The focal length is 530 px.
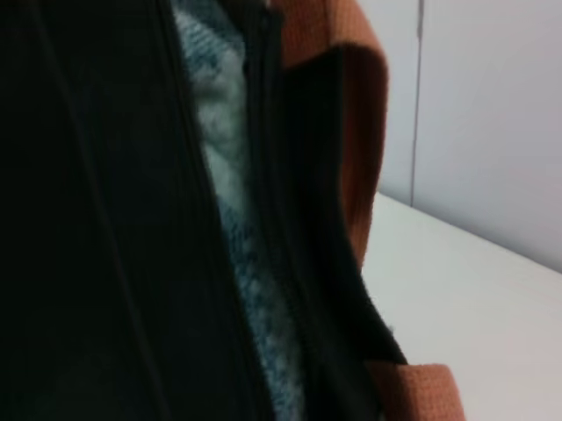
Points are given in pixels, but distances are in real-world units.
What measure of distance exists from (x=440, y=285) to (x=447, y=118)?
17.6cm

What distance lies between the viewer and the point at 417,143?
0.552 metres

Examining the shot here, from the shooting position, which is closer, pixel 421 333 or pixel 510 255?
pixel 421 333

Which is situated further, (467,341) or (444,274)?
(444,274)

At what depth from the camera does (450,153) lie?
0.525 meters

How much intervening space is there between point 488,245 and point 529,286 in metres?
0.071

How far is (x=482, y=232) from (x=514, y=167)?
77 millimetres

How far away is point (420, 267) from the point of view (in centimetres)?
45.5

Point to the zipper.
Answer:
(268,184)

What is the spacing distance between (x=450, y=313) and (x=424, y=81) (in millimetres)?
241

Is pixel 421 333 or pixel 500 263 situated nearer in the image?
pixel 421 333

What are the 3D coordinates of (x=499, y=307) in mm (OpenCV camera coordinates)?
(158, 72, 399)

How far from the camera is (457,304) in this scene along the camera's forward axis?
1.329 ft

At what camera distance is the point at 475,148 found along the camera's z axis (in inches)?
19.82

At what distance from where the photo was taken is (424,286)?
430 millimetres

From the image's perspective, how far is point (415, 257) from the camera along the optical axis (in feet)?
1.545

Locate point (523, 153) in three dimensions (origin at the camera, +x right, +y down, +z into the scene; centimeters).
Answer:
(20.7, -5.0, 46.9)

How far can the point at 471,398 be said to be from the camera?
0.320m
